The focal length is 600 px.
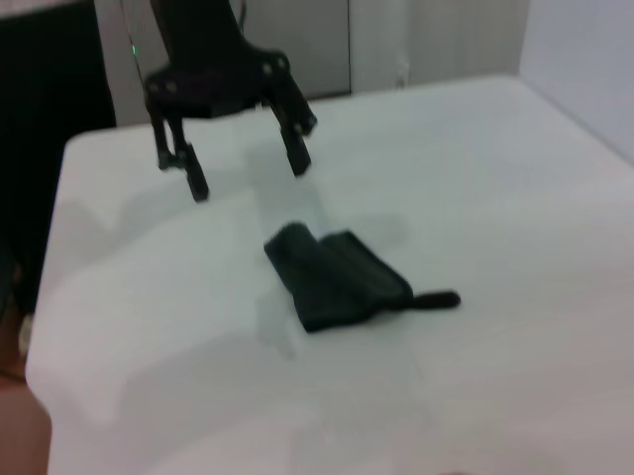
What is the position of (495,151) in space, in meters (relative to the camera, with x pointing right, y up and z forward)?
(0.190, 0.097, 0.665)

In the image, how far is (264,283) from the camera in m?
0.51

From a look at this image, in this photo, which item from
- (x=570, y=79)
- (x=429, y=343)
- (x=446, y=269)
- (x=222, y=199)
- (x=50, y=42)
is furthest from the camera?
(x=50, y=42)

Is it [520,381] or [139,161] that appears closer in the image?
[520,381]

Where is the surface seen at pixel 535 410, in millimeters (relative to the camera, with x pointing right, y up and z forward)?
(141, -114, 403)

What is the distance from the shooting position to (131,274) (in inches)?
20.68

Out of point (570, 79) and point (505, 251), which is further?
point (570, 79)

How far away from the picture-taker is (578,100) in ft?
2.29

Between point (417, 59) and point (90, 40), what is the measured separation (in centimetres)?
77.8

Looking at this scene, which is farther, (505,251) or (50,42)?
(50,42)

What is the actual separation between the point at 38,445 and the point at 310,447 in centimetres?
100.8

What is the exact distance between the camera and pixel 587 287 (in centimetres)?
49.3

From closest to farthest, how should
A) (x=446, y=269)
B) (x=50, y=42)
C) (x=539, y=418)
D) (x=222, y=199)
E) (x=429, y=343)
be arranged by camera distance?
(x=539, y=418)
(x=429, y=343)
(x=446, y=269)
(x=222, y=199)
(x=50, y=42)

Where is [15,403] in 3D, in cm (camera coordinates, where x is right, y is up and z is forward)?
(-64.5, -34.4, 126.8)

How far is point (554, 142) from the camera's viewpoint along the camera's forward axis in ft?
2.21

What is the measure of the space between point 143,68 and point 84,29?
0.80 m

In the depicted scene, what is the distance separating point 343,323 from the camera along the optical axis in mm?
465

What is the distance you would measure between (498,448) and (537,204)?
280 millimetres

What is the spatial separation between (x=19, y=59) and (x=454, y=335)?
0.97 metres

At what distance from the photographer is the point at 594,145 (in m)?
0.66

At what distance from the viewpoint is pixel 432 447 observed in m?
0.38

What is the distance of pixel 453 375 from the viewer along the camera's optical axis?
42.8 centimetres

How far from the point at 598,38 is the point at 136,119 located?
168.2 cm
